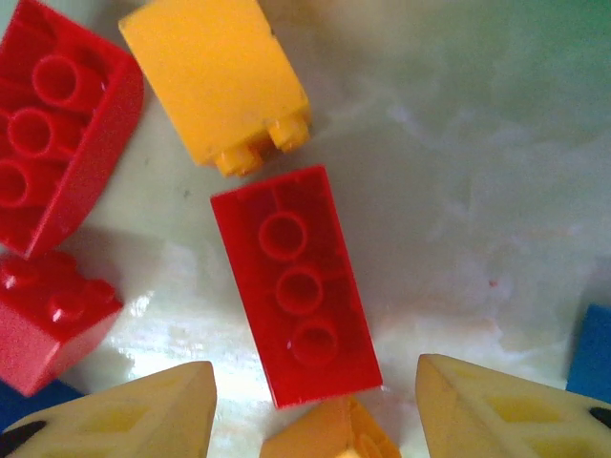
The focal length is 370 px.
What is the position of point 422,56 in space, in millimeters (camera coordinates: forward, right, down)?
(114, 35, -54)

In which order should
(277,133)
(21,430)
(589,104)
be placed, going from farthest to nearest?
(589,104), (277,133), (21,430)

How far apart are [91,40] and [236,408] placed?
123mm

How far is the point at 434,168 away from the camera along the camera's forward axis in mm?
118

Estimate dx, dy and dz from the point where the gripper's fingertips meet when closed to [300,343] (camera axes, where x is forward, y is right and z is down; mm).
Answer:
(13, -4, -4)

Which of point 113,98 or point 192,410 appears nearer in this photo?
point 192,410

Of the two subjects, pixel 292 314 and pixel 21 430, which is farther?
pixel 292 314

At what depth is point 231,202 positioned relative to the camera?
0.333ft

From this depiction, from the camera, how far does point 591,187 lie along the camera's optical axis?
4.60 inches

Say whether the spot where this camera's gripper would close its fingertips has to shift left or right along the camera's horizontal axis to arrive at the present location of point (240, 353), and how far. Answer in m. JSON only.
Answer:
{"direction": "left", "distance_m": 0.025}

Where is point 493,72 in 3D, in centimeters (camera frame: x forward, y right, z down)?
(11.4, 5.7, -4.9)

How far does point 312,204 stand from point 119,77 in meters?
0.06

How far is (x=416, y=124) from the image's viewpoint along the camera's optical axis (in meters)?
0.12

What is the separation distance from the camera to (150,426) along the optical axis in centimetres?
6.2

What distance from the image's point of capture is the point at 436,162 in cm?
11.8

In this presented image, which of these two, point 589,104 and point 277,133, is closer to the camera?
point 277,133

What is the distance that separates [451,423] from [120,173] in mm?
118

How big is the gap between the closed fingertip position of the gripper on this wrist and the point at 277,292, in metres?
0.02

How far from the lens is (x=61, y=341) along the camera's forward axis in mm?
99

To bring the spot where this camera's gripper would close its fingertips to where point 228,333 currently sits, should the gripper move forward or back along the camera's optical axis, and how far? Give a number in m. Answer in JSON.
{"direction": "forward", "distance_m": 0.035}

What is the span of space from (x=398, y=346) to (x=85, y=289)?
10.3 cm

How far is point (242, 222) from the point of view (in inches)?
4.06

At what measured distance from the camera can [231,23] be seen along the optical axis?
86mm

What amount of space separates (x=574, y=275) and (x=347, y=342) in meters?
0.08

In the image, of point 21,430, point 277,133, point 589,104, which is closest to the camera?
point 21,430

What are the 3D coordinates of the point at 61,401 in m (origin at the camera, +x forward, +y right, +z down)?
(0.127, -0.085, 0.059)
